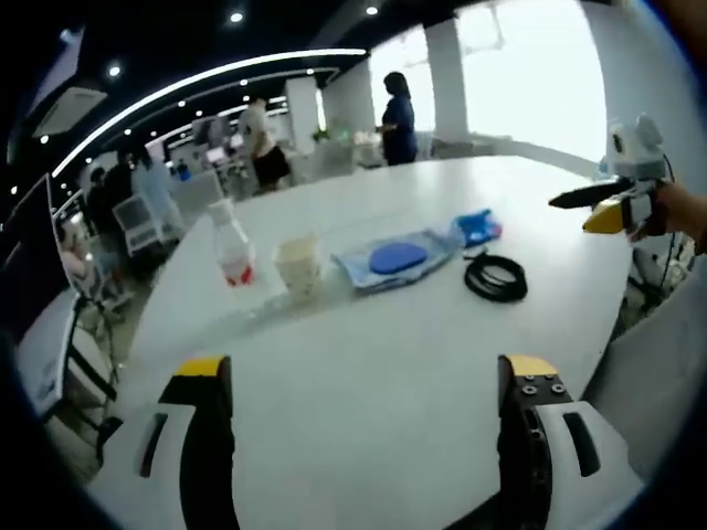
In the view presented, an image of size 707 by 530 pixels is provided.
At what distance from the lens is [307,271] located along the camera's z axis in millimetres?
323

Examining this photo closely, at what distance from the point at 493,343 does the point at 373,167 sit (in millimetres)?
2939

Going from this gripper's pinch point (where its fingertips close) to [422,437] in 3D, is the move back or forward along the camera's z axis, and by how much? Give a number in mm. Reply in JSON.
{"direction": "forward", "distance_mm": 40}

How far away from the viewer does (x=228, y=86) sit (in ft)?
11.092

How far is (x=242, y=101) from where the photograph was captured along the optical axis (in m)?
4.527

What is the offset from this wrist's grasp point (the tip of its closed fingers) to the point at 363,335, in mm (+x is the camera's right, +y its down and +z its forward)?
(4, 44, 159)

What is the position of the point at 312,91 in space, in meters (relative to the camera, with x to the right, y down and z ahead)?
(-1.224, -4.070, 4.496)

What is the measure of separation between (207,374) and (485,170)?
4.368 ft

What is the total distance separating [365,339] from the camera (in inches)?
10.89

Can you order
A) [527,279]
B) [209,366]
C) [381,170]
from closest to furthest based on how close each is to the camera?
[209,366], [527,279], [381,170]

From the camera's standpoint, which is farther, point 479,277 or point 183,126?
point 183,126

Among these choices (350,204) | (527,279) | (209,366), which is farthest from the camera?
(350,204)

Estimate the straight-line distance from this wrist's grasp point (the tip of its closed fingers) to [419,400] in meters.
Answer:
0.131

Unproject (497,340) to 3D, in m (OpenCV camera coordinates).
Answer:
(0.167, 0.100, 0.243)

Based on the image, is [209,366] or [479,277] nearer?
[209,366]

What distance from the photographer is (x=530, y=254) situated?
1.262ft

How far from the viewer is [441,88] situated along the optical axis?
236.3cm

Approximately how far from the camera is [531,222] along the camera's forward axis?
19.79 inches

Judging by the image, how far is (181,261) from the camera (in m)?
0.529

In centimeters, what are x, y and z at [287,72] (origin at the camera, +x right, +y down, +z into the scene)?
(-165.6, -413.8, 374.5)

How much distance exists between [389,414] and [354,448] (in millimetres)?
49

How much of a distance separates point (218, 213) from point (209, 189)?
8.007 ft

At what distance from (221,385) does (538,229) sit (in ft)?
2.139

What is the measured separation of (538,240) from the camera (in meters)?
0.425

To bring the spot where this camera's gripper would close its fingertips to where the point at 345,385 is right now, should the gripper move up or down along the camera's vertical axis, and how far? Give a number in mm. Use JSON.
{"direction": "down", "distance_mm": 84}

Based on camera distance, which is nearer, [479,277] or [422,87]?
[479,277]

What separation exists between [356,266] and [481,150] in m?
2.466
